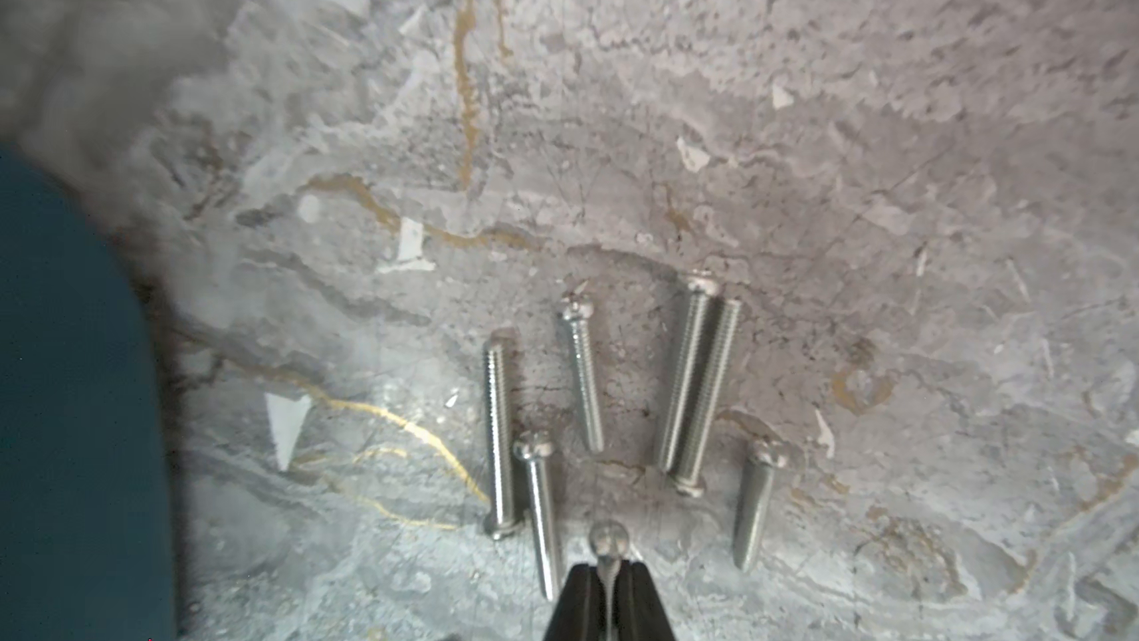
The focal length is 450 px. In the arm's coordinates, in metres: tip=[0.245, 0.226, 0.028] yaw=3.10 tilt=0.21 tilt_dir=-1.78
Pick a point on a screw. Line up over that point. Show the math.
Screw: at (607, 538)
Spot straight below the gripper: (618, 529)
Gap right in the picture ≈ -0.003 m
Gap up in the picture ≈ -0.001 m
Picture right, in the arm's axes = (cos(yaw), sin(yaw)) = (cos(3.10), sin(3.10)) = (-0.999, 0.042)
Picture up, in the arm's axes = (-sin(yaw), cos(yaw)) = (-0.042, -0.999)
Move = gap right × picture right + gap up × picture up = -0.003 × (-0.999, 0.042) + (-0.001) × (-0.042, -0.999) = (0.003, 0.001) m
Goal = tip + move = (0.245, 0.226) + (0.003, 0.001) = (0.248, 0.227) m
Distance to move = √(0.003² + 0.001²) = 0.003 m
Already lined up (within 0.02 m)? 0.003 < 0.02, so yes
